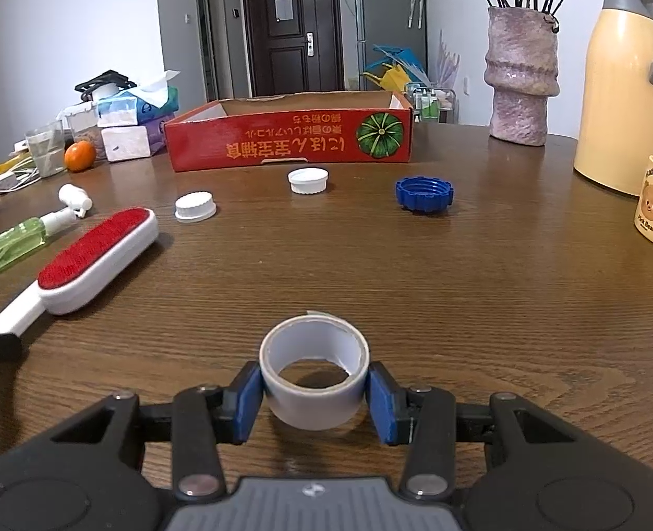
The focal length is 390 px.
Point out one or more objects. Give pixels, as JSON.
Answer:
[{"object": "tape", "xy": [314, 380]}]

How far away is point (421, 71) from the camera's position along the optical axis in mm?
2324

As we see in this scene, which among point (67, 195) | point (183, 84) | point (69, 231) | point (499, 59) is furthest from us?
point (183, 84)

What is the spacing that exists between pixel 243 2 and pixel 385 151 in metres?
4.89

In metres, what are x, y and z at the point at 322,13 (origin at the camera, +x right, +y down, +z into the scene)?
(-0.026, -3.129, 4.089)

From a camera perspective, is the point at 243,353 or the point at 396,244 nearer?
the point at 243,353

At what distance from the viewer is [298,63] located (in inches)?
174.86

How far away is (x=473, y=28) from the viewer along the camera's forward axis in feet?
5.07

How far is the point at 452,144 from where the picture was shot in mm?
578

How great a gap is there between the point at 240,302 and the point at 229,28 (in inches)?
179.86

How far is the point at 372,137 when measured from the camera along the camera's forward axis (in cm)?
47.0

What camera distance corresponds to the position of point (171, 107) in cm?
66.8

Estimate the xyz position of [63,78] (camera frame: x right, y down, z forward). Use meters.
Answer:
(-2.221, -1.630, 2.464)

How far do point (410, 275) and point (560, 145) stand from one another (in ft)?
1.87

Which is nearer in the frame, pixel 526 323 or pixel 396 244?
pixel 526 323

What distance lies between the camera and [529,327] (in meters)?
0.21

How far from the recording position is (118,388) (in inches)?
7.20

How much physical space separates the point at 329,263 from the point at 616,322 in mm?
211
